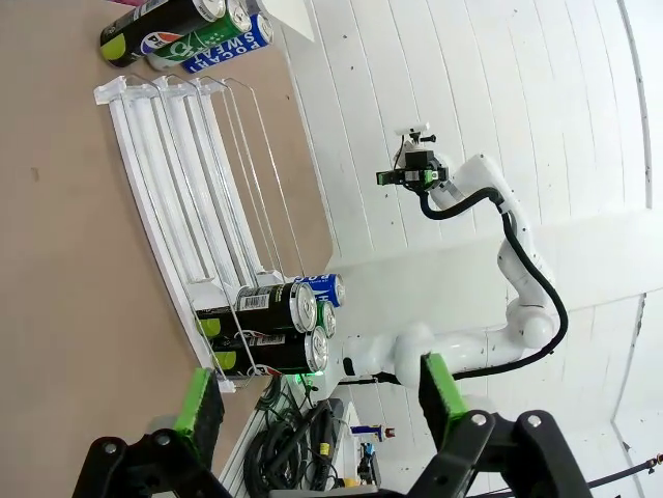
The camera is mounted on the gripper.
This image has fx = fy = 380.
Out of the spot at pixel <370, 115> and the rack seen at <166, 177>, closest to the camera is the rack seen at <166, 177>.
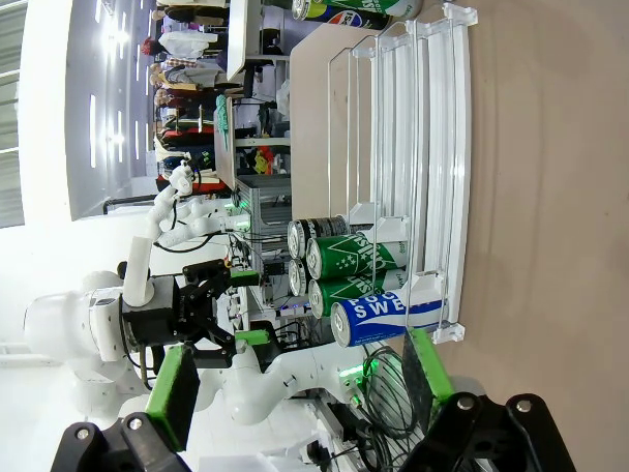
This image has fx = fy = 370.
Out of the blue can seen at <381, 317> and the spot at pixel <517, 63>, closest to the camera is the spot at pixel <517, 63>.
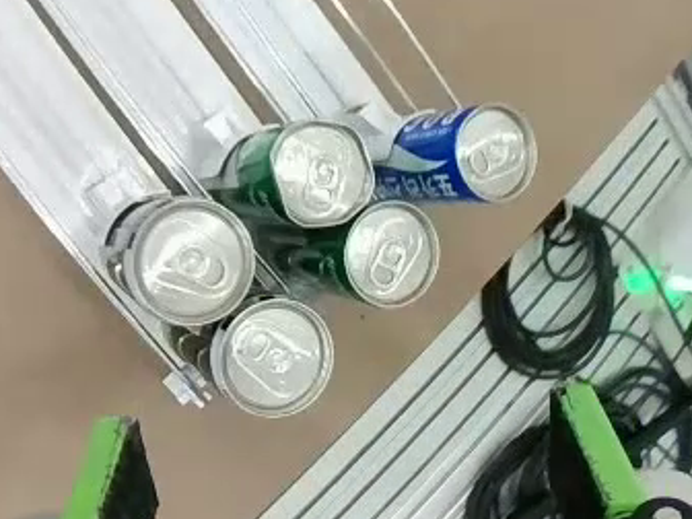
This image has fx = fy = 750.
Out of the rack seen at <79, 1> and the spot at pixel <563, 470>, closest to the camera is the spot at pixel <563, 470>.
